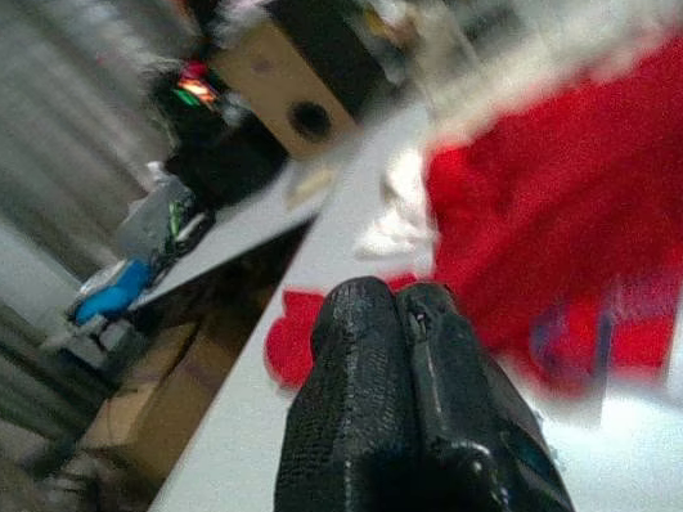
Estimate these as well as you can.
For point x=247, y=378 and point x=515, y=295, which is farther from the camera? Point x=247, y=378
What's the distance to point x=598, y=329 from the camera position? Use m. About 0.352 m
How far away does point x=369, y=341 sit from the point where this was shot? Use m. About 0.072 m
